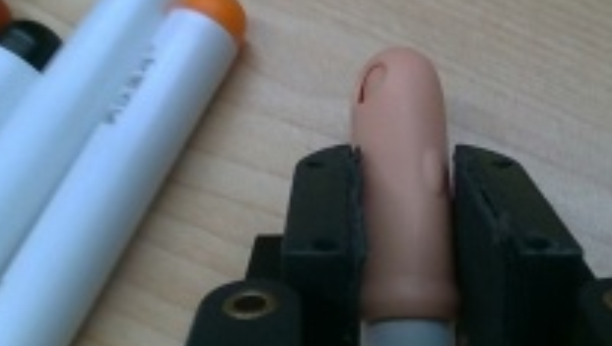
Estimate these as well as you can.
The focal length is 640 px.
Prompt: Tell me the distance from the camera to the peach-capped marker @ (403, 167). Answer in a sentence.
Response: Seen from the camera, the peach-capped marker @ (403, 167) lies at a depth of 9.5cm.

Prompt: What is the distance between the camera and point (578, 173)? Answer in a sentence.
Response: Point (578, 173) sits 12.0cm from the camera.

Prompt: Compare point (569, 184) with point (311, 294): which one is closer to the camera? Answer in a sentence.
Response: For point (569, 184) versus point (311, 294), closer to the camera is point (311, 294).

